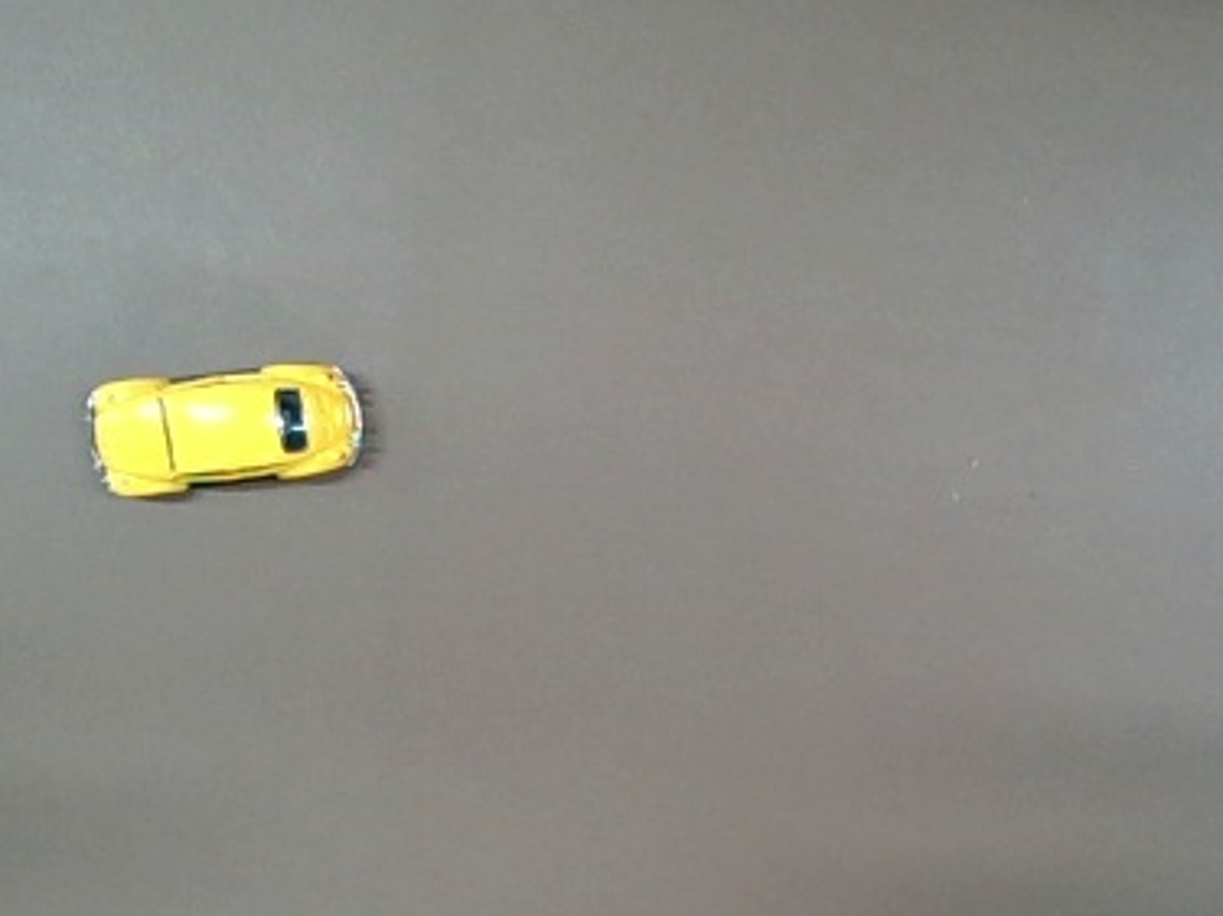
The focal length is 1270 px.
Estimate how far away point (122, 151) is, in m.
0.51
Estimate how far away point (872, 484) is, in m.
0.54
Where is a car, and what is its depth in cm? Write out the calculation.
Pixel: (278, 422)
Endpoints: (92, 442), (365, 417)
Apparent size = √((365 − 92)² + (442 − 417)²) = 274 px
Real size ≈ 10.6 cm
Depth = focal length × real size / apparent size = 1270 × 10.6 / 274 = 49.1 cm
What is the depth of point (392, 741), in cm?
55.1
